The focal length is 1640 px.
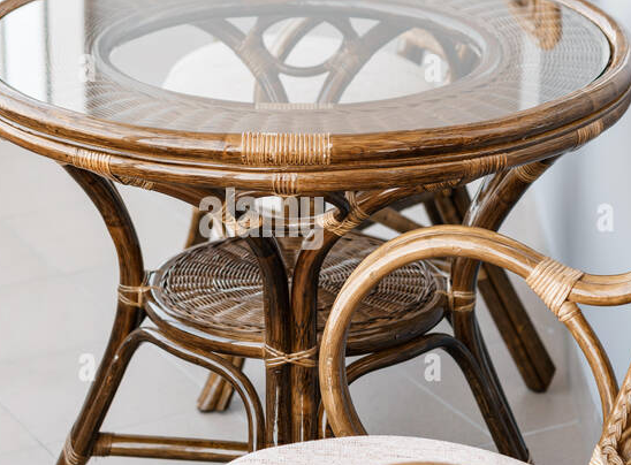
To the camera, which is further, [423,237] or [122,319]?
[122,319]

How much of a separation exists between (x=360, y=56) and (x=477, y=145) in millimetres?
408

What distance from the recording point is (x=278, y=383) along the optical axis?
2189mm

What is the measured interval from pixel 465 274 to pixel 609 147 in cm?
65

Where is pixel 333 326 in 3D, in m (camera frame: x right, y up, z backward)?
(0.02, -0.11, -1.86)

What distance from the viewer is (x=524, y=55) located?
7.42ft

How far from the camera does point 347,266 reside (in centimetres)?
246

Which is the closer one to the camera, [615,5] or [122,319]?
[122,319]

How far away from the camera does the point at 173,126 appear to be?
6.52 ft

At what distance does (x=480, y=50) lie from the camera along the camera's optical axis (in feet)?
7.56

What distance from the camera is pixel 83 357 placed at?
305 cm

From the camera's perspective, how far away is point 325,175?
6.29ft

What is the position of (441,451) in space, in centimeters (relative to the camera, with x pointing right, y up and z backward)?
(14, -24, -181)

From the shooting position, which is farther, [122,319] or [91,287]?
[91,287]

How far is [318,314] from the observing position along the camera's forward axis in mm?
2306

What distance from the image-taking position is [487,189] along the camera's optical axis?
2.38 metres

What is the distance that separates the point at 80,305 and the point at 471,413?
850 millimetres

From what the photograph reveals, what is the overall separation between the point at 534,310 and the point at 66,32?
4.39 ft

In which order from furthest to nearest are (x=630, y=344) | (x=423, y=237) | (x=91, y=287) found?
(x=91, y=287) > (x=630, y=344) > (x=423, y=237)

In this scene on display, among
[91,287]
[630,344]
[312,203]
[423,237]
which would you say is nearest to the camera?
[423,237]

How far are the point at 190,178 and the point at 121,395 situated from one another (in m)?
1.09

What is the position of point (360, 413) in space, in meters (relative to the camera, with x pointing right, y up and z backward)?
(0.08, -0.32, -2.89)

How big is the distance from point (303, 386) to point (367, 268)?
0.40 metres
